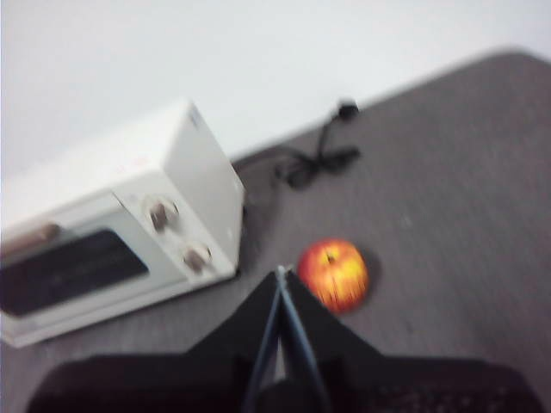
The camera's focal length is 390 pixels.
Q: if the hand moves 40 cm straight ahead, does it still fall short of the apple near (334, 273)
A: no
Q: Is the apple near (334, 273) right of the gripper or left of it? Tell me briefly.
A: Right, as far as I can tell.
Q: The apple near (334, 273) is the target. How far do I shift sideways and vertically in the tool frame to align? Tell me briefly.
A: You'd move 5.3 cm to the right and 13.1 cm down.
